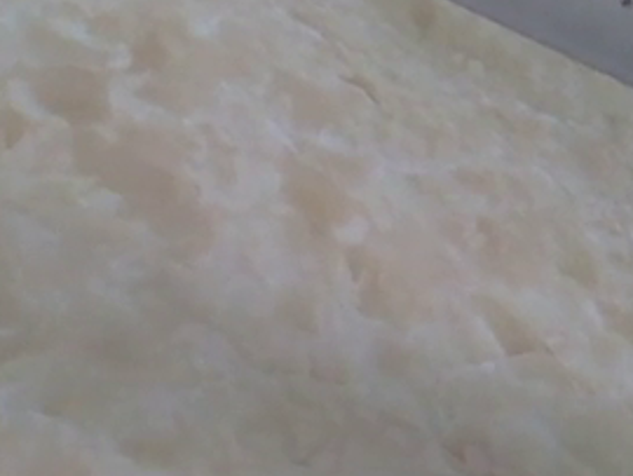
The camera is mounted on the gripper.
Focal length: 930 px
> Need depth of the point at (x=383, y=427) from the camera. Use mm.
425
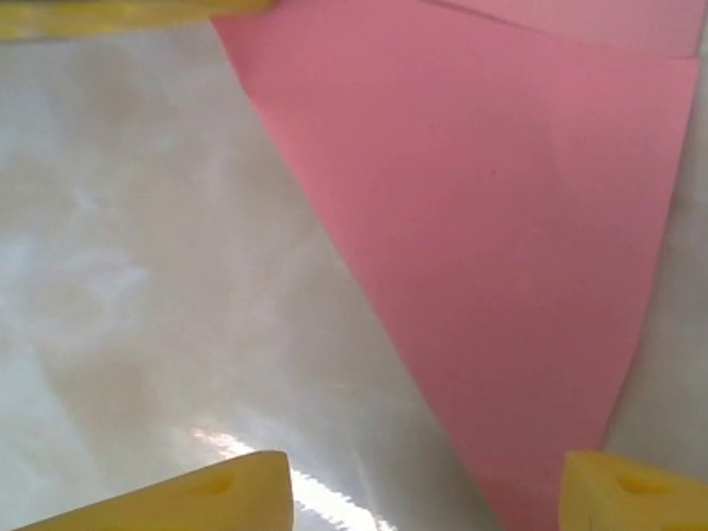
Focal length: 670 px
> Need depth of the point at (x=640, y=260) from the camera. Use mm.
106
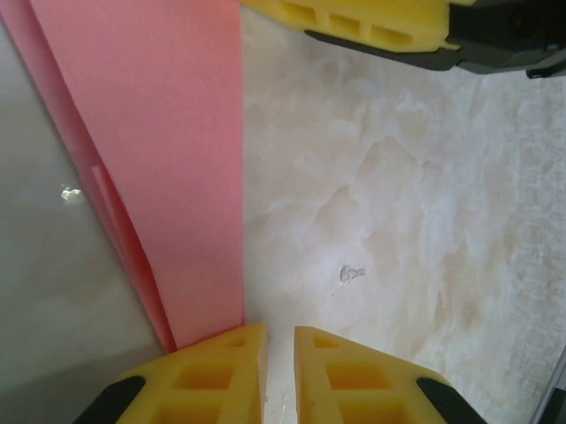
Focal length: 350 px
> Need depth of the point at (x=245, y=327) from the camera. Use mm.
87
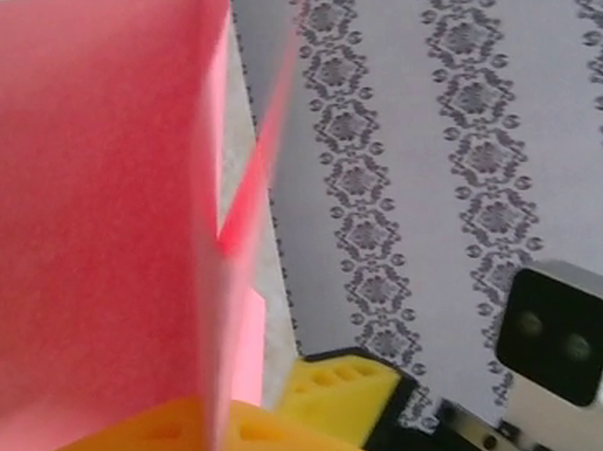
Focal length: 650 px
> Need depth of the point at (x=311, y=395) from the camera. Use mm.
232
